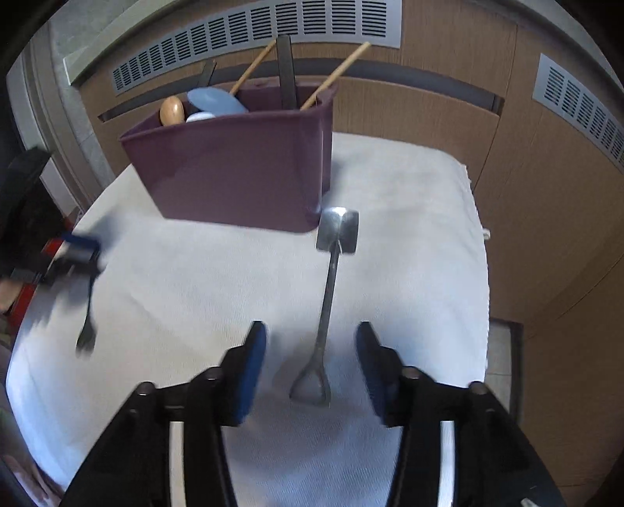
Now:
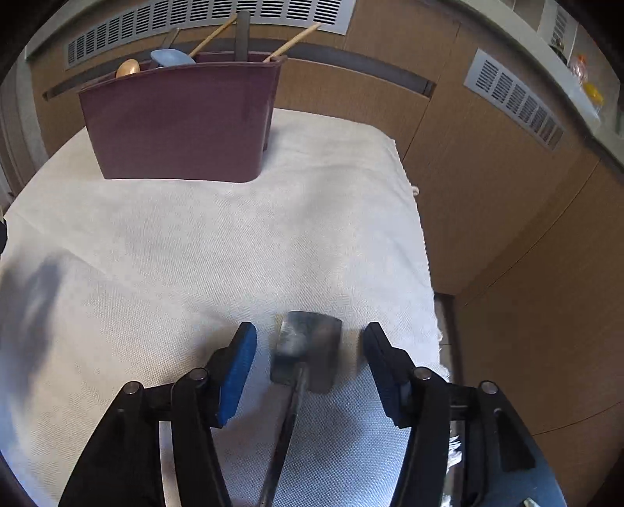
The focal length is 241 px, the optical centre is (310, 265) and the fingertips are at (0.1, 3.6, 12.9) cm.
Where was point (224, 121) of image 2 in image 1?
[273, 172]
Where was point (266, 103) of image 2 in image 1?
[316, 150]
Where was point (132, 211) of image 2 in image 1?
[190, 257]
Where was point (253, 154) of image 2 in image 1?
[308, 204]
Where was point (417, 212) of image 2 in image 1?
[485, 264]
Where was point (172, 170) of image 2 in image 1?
[229, 217]
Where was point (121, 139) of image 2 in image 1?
[173, 184]
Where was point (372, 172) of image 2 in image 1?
[440, 218]
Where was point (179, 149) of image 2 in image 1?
[232, 198]
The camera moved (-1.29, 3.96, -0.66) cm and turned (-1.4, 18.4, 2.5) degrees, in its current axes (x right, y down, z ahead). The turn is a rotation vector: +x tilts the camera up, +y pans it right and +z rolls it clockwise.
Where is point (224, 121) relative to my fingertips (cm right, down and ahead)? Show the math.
Match in image 1: (273, 172)
Lens distortion: too large to triangulate
Depth by eye ≈ 14.2 cm
Right of the camera ≈ -6.2 cm
Down from the camera ≈ -10.3 cm
From the fingertips = (right, down, depth) - fingertips = (-6.2, -10.3, 14.2) - (0.1, 3.6, 12.9) = (-6.3, -13.9, 1.3) cm
Between the fingers? no
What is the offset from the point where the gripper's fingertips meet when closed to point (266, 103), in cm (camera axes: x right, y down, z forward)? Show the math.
Match in image 1: (316, 150)
Lens distortion: too large to triangulate
Depth by eye ≈ 14.0 cm
Right of the camera ≈ -3.2 cm
Down from the camera ≈ -11.5 cm
From the fingertips = (right, down, depth) - fingertips = (-3.2, -11.5, 14.0) - (0.1, 3.6, 12.9) = (-3.3, -15.1, 1.1) cm
Between the fingers? no
